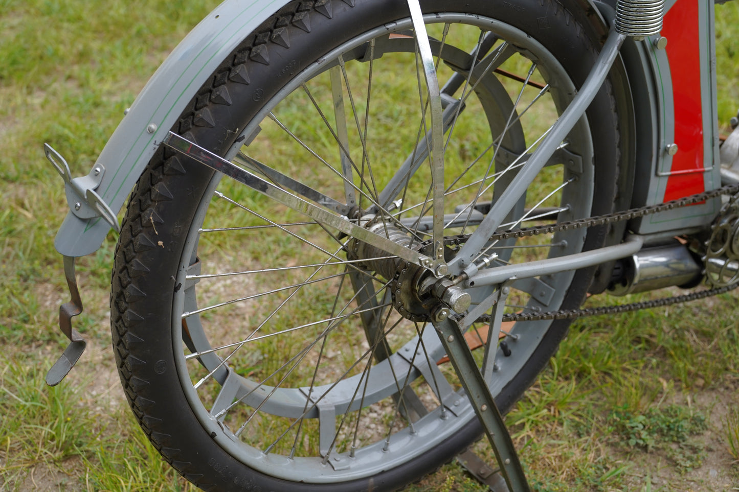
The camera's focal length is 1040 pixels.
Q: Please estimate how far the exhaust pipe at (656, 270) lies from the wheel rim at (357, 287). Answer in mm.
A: 339 mm
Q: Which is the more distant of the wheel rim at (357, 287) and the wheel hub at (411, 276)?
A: the wheel rim
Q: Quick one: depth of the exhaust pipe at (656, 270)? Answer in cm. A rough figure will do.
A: 118 cm
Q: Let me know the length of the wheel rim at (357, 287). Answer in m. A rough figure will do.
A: 0.58 m
